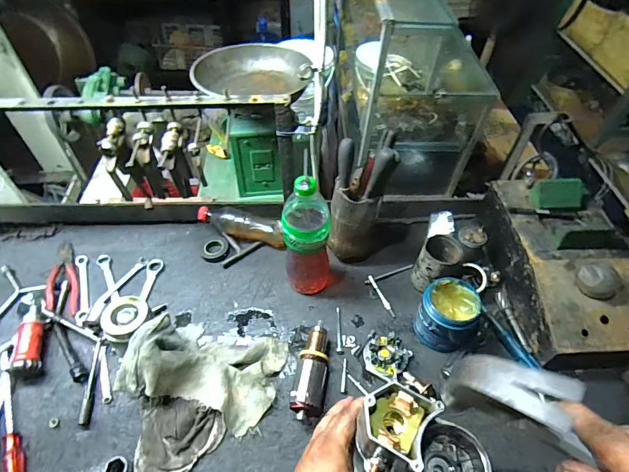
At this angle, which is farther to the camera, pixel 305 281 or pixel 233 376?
pixel 305 281

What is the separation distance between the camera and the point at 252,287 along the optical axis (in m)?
0.757

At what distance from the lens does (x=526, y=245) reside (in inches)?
26.91

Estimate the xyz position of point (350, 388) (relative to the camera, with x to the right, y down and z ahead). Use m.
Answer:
(0.058, 0.250, 0.635)

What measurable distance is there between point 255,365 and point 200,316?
6.11 inches

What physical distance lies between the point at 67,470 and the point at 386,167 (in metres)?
0.662

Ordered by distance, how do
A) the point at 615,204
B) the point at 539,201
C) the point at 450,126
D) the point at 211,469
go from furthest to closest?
the point at 615,204, the point at 450,126, the point at 539,201, the point at 211,469

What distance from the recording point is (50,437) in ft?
1.930

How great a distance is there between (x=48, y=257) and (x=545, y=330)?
3.191 feet

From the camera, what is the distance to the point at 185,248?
815 mm

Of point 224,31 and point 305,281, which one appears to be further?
point 224,31

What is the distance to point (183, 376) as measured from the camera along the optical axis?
23.84 inches

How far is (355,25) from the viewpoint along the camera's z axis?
1247 millimetres

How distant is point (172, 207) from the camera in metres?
0.826

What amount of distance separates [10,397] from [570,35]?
232.7cm

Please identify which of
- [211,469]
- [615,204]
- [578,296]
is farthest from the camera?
[615,204]

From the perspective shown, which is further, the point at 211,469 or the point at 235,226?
the point at 235,226

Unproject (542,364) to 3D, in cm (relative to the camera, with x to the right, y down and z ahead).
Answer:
(37.4, 21.1, 64.0)

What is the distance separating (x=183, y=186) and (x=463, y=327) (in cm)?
51.6

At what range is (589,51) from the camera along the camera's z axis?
66.81 inches

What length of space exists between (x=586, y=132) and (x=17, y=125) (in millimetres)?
2201

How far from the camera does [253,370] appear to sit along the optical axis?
63.2cm

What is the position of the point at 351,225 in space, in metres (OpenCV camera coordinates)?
(0.067, -0.019, 0.710)
